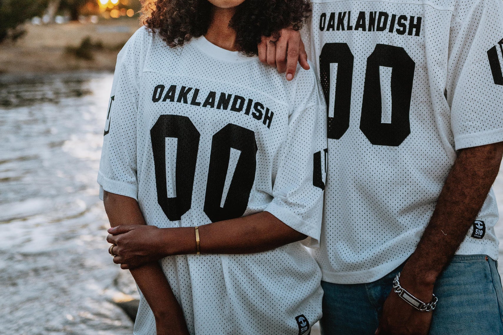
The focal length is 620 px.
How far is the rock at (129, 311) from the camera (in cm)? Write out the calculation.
Opposite edges: (114, 303), (139, 303)
Actual size ≈ 19.4 cm
Apparent size = 139 - 114 = 25 px
Distance = focal length * actual size / apparent size = 620 * 19.4 / 25 = 481.1 cm
